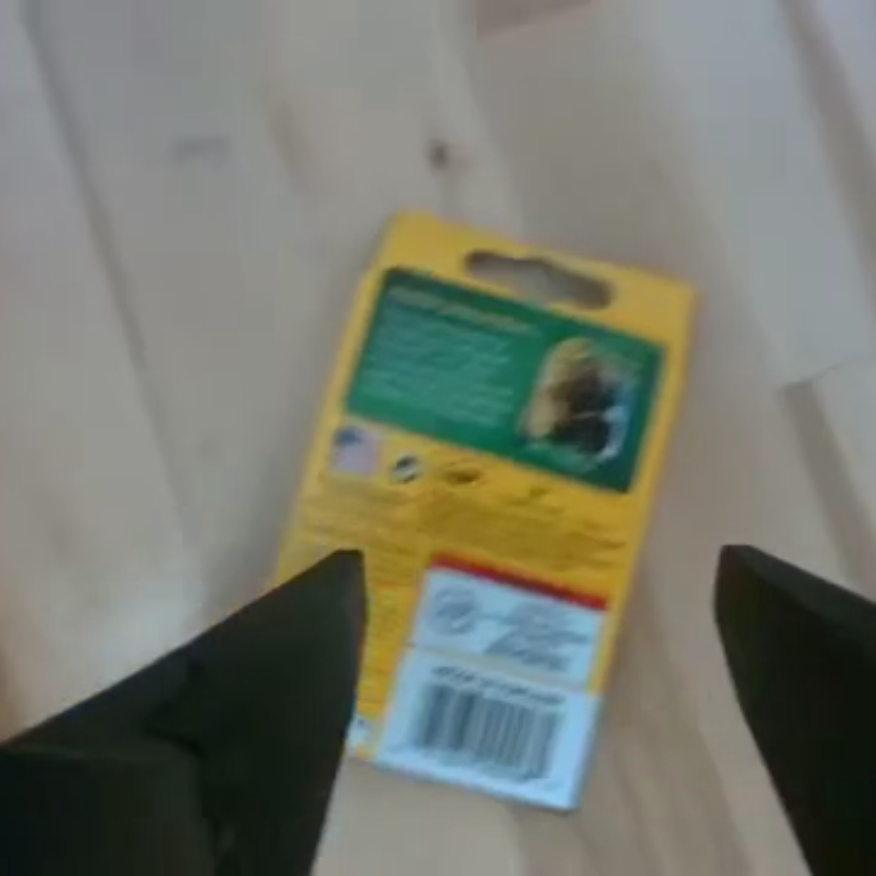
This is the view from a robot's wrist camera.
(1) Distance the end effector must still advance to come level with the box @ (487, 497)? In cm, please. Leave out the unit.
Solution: 5
